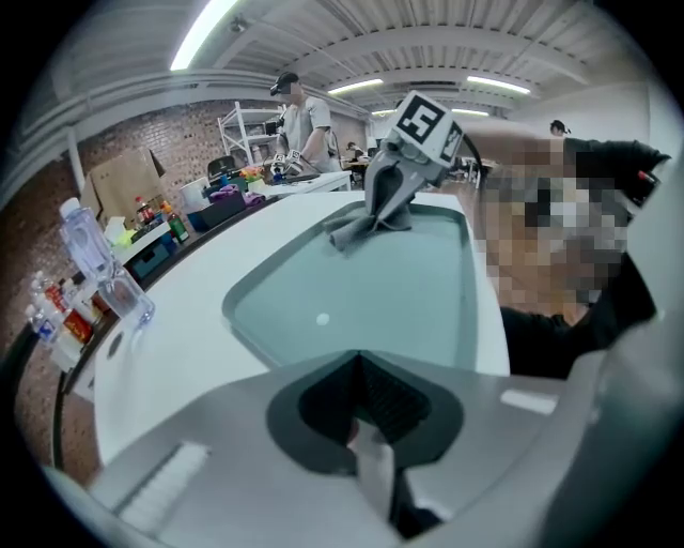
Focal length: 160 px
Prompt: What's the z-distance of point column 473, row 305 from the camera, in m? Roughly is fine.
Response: approximately 0.12 m

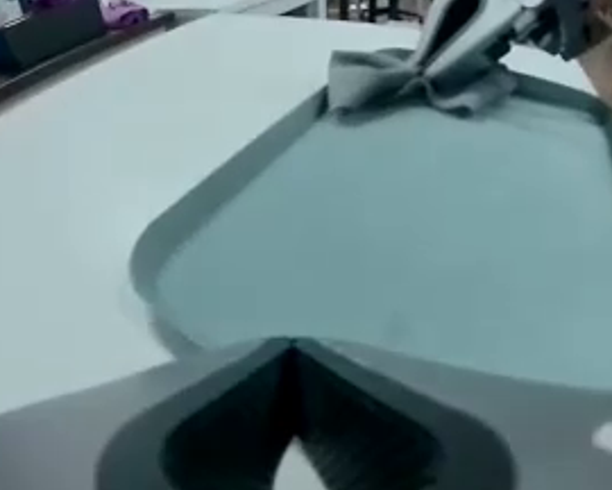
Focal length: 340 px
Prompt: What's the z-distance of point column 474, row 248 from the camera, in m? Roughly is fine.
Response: approximately 0.17 m

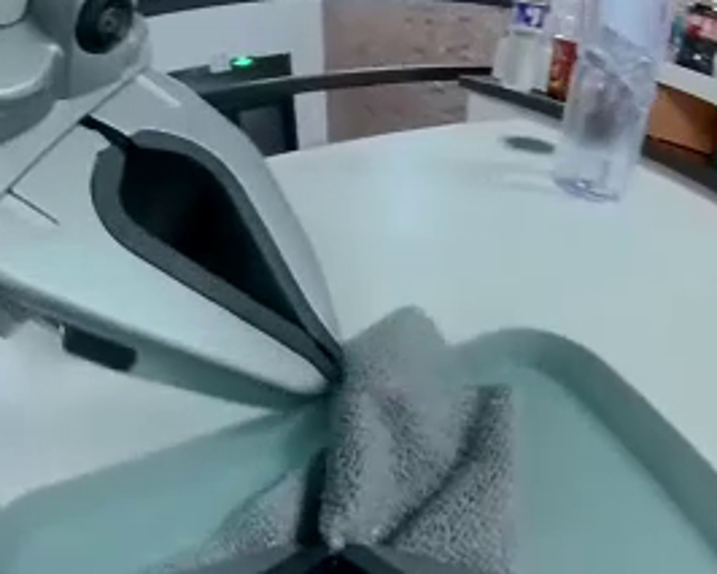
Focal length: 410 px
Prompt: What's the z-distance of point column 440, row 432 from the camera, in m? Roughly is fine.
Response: approximately 0.13 m

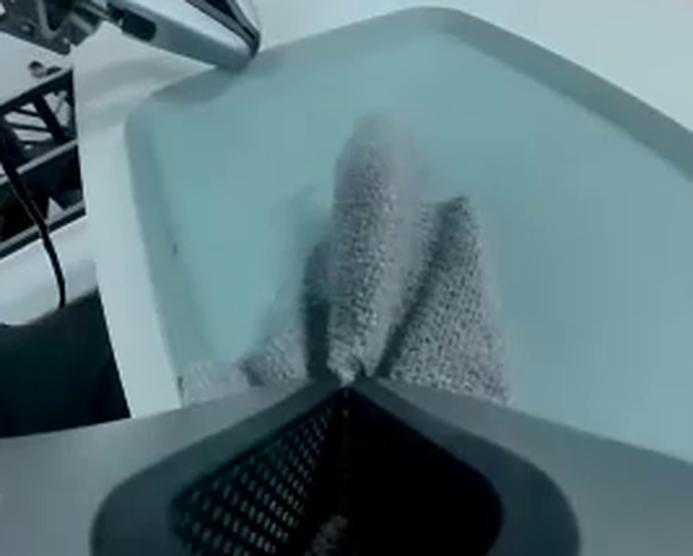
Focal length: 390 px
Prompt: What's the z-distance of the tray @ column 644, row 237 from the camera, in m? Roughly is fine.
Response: approximately 0.14 m

